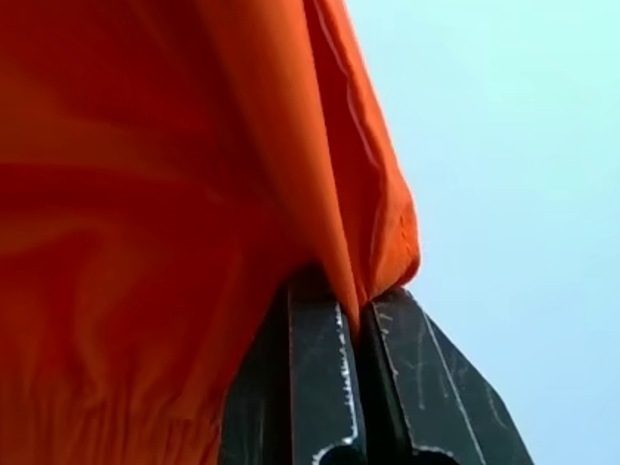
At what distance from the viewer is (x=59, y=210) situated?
0.10m

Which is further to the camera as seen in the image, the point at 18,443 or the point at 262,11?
the point at 18,443

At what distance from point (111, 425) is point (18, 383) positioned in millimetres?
19

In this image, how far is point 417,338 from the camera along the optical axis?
0.237ft

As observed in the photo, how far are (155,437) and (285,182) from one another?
0.193 ft

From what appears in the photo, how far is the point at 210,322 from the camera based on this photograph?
0.333 ft

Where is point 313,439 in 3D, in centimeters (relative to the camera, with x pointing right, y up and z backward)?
(0.0, -2.1, -5.9)

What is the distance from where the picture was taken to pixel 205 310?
102 millimetres

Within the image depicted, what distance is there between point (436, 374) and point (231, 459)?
0.03 m

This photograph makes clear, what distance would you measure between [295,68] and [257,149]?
0.01 metres

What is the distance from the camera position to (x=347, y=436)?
60 millimetres

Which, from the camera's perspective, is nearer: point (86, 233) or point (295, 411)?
point (295, 411)

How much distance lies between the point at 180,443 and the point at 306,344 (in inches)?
1.92

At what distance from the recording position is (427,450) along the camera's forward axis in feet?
0.20

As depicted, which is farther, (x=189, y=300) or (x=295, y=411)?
(x=189, y=300)

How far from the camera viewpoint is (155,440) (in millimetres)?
105

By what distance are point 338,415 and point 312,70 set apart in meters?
0.04

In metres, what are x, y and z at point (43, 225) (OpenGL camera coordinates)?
(-0.047, 0.001, -0.102)

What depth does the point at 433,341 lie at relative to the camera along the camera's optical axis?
0.07 metres

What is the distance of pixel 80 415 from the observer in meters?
0.10

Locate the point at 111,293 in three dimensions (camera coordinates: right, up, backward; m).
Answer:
(-0.036, -0.011, -0.104)
